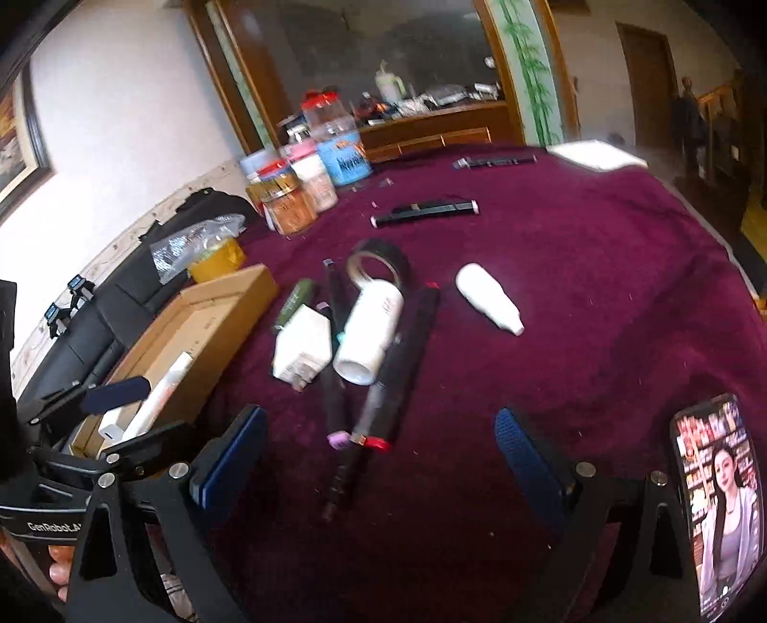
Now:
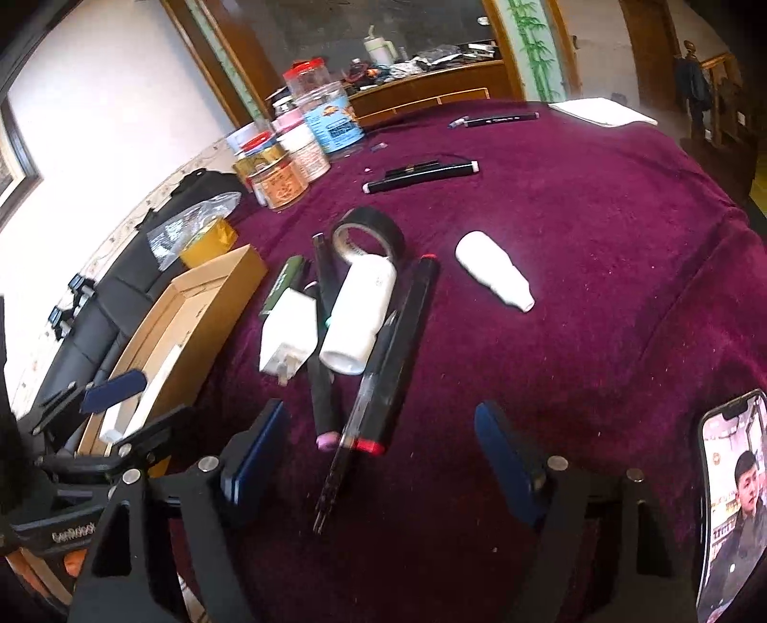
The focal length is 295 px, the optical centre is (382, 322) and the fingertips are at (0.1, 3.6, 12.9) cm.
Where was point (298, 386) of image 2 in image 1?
[311, 392]
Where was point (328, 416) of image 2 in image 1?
[340, 418]
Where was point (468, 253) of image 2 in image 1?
[467, 284]
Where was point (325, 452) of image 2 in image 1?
[335, 450]
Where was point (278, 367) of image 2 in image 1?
[292, 376]
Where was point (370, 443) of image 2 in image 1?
[379, 441]
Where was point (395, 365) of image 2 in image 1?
[402, 377]
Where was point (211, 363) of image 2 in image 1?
[220, 373]
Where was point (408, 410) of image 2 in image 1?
[412, 415]
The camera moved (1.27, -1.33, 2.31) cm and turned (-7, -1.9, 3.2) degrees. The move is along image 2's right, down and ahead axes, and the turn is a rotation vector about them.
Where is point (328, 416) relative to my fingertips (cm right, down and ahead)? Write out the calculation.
Match in image 1: (340, 418)
Lens distortion: small
Corrected for the turn = (340, 418) rotated by (7, 1.9, -3.2) degrees = (355, 381)
Parallax in y = 381 − 416 = -35 px
Pixels from centre = 381 − 322 = 59 px
Depth = (focal length × move down − pixels from centre × move ahead) / parallax = (295 × (-1.33) − 59 × 2.31) / (-35) = (-392.35 − 136.29) / (-35) = -528.64 / (-35) = 15.1 cm
Right of the camera ≈ -2.9 cm
Down from the camera ≈ 5.1 cm
From the fingertips = (right, down, depth) − fingertips = (-2.9, 5.1, 15.1) − (0.1, 3.6, 12.9) = (-3.0, 1.5, 2.2) cm
Between the fingers? no
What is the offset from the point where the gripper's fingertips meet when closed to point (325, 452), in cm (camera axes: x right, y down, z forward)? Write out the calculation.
Match in image 1: (335, 450)
Lens distortion: small
Corrected for the turn = (335, 450) rotated by (7, 1.9, -3.2) degrees = (353, 411)
Parallax in y = 411 − 452 = -41 px
Pixels from centre = 411 − 322 = 89 px
Depth = (focal length × move down − pixels from centre × move ahead) / parallax = (295 × (-1.33) − 89 × 2.31) / (-41) = (-392.35 − 205.59) / (-41) = -597.94 / (-41) = 14.6 cm
Right of the camera ≈ -3.1 cm
Down from the camera ≈ 7.0 cm
From the fingertips = (right, down, depth) − fingertips = (-3.1, 7.0, 14.6) − (0.1, 3.6, 12.9) = (-3.2, 3.4, 1.7) cm
Between the fingers? no
